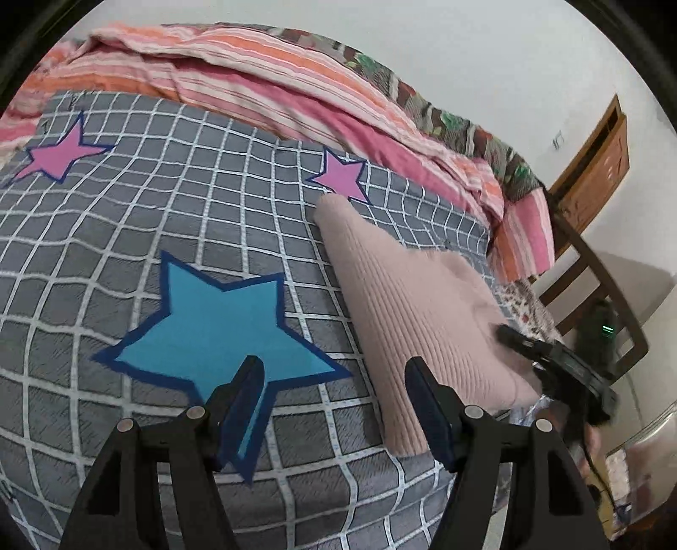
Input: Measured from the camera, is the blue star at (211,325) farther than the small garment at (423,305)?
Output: no
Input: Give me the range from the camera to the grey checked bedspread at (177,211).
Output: 0.218 meters
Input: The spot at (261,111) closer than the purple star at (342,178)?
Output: yes
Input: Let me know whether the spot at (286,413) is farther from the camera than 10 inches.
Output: no
